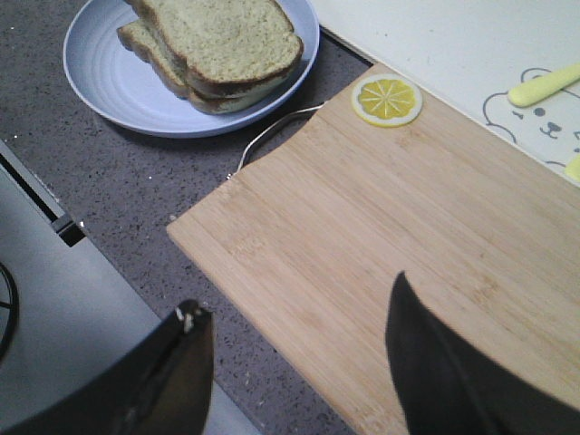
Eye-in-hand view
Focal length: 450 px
- From the camera's view, is it untrue that the bread at pixel [230, 49] is not to the left of the yellow spoon at pixel [532, 91]?
= yes
- From the camera's angle, does the yellow spoon at pixel [532, 91] head right if it's pushed at the bread at pixel [230, 49]?
= no
